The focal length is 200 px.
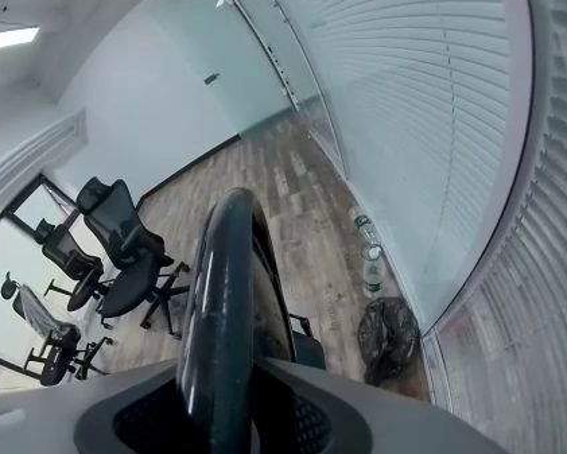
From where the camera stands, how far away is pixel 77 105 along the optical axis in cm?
212.3

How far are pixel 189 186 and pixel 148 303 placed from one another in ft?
6.716

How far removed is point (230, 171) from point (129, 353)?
2406 millimetres

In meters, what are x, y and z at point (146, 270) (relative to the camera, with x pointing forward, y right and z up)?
(1.027, -0.836, -0.247)

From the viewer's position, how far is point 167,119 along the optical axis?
2825 millimetres

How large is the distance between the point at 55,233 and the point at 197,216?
5.319 ft

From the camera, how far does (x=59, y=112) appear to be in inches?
79.29

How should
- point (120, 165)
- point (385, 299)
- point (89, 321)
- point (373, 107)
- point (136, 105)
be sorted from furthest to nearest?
point (120, 165) > point (136, 105) > point (89, 321) > point (385, 299) > point (373, 107)

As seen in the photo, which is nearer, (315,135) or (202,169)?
(315,135)

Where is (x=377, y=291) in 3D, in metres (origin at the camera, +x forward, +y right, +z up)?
(0.924, 0.451, -0.281)

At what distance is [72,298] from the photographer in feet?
3.958

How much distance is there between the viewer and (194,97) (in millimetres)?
2738

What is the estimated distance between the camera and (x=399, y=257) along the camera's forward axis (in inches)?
39.88

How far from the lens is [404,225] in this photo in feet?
2.743

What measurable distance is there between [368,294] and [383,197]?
18.16 inches

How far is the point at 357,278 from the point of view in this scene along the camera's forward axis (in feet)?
3.608

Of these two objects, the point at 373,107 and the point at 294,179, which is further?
the point at 294,179
